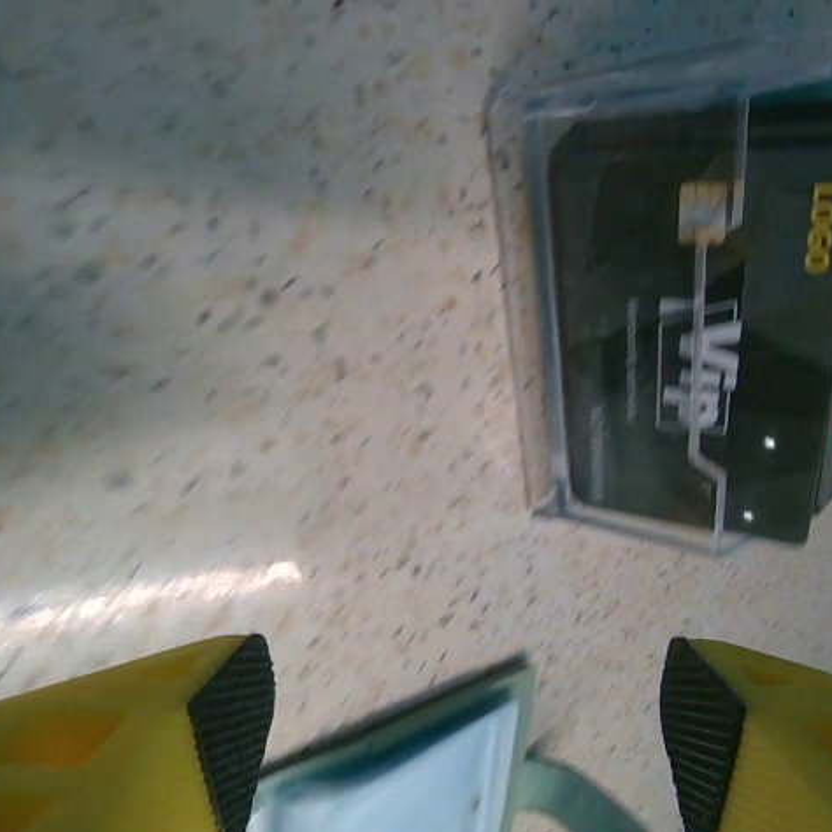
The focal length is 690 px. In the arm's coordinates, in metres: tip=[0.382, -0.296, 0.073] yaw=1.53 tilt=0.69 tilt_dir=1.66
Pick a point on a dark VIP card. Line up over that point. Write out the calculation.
Dark VIP card: pixel (785, 285)
Spot straight below the gripper: (276, 503)
Gap right in the image: about 0.081 m
Gap up in the image: about 0.041 m
Image right, in the arm's axes = (cos(yaw), sin(yaw)) = (cos(1.53), sin(1.53)) = (0.041, 0.999)
Image up, in the arm's axes = (-sin(yaw), cos(yaw)) = (-0.999, 0.041)
Move = gap right * image right + gap up * image up = 0.081 * (0.041, 0.999) + 0.041 * (-0.999, 0.041) = (-0.038, 0.083) m
New position = tip + move = (0.382, -0.296) + (-0.038, 0.083) = (0.344, -0.213) m
Length of the move = sqrt((-0.038)^2 + 0.083^2) = 0.091 m
Lined up to begin with (within 0.02 m)? 0.091 >= 0.02, so no
